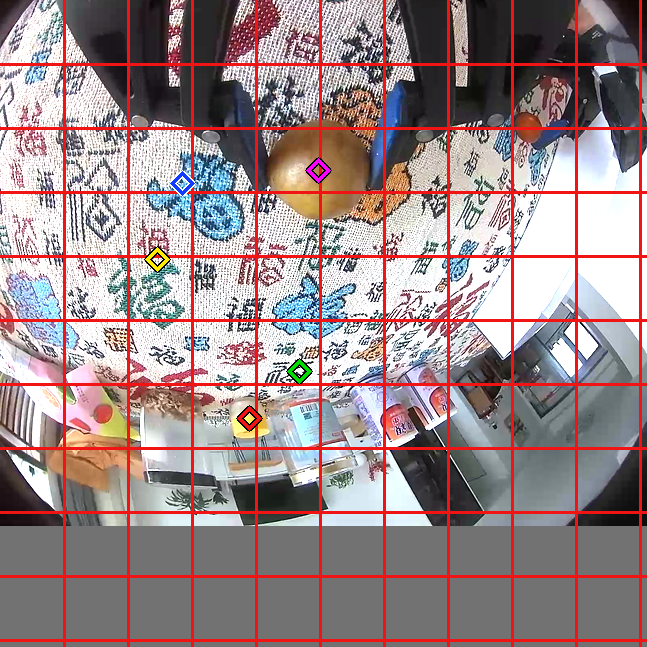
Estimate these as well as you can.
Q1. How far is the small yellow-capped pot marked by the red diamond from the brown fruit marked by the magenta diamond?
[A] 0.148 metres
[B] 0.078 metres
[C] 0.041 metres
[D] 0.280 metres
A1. D

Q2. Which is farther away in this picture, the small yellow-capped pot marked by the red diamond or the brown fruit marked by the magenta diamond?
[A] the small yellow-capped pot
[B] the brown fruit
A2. A

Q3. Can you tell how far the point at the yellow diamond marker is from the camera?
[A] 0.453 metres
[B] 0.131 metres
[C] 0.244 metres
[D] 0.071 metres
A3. B

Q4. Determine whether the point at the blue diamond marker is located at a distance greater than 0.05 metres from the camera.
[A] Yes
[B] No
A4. A

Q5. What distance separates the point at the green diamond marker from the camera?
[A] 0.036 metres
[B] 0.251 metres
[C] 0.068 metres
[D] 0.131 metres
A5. B

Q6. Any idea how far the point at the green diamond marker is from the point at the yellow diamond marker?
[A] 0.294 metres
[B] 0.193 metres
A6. B

